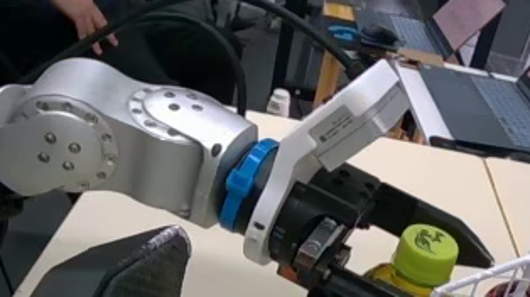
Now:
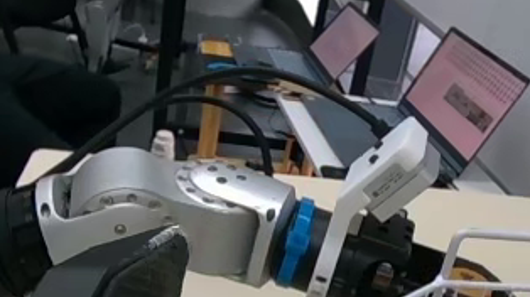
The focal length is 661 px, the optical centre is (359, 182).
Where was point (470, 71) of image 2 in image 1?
out of view
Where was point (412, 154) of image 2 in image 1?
moved
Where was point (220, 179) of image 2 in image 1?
moved
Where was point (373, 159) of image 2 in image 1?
moved
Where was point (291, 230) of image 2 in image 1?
moved
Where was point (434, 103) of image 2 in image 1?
out of view
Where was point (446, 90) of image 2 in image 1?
out of view
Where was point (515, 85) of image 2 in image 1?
out of view
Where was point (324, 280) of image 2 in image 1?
moved
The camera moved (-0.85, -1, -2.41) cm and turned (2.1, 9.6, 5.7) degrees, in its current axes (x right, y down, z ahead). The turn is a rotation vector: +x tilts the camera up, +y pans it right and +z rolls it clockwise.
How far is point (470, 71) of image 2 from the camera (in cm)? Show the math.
Same point in image 1: out of view, so can't triangulate
Depth by eye ≈ 120.5 cm
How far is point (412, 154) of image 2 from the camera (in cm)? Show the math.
Same point in image 1: it moved, so can't triangulate
Depth by eye ≈ 31.6 cm
